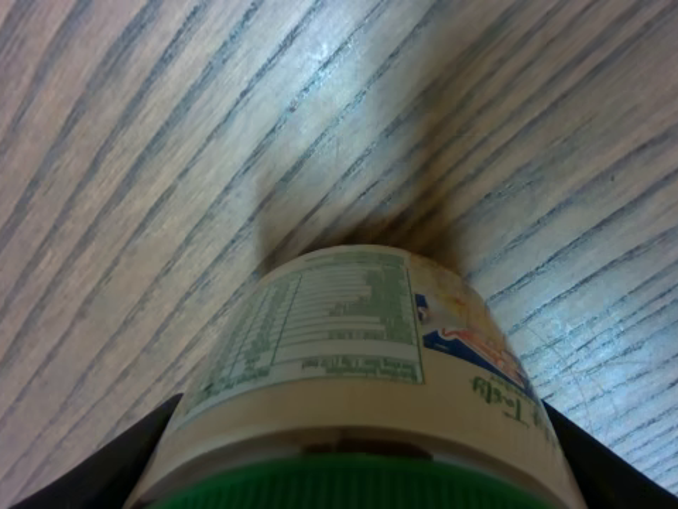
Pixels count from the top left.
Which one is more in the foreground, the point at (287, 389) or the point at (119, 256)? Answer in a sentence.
Comparing how far the point at (287, 389) and the point at (119, 256) are from the camera, the nearer is the point at (287, 389).
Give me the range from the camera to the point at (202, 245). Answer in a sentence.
The image puts the point at (202, 245) at a depth of 12.4 centimetres.
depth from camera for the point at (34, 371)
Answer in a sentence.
From the viewpoint of this photo, the point at (34, 371) is 14.9 centimetres away.
